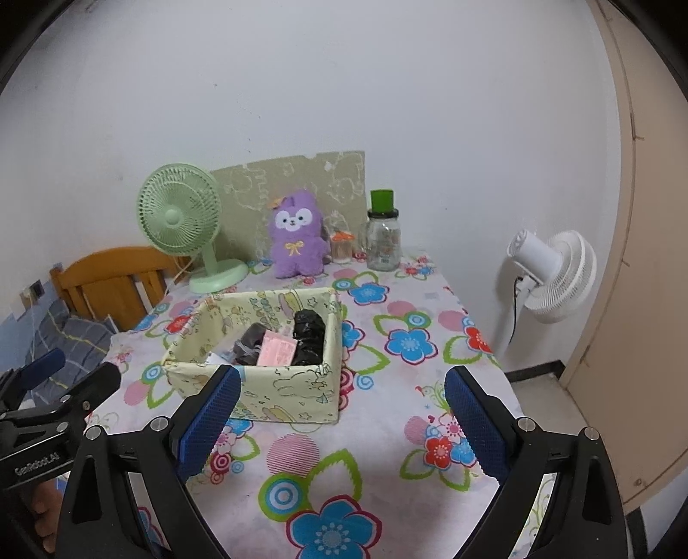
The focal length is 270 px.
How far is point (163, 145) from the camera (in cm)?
56.3
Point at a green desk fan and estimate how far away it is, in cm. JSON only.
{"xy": [177, 204], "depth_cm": 45.0}
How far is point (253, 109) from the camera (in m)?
0.544
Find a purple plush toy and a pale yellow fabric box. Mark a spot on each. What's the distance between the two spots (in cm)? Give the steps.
Purple plush toy: pixel (297, 251), depth ≈ 60.3 cm
Pale yellow fabric box: pixel (285, 394), depth ≈ 24.7 cm
Offset across the image ≈ 20.6 cm
Depth offset = 60.3 − 24.7 = 35.6 cm
Distance = √(offset across the image² + depth offset²) = √(20.6² + 35.6²) = 41.1 cm
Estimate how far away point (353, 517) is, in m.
0.182
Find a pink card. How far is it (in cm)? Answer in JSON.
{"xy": [278, 348], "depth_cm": 29.4}
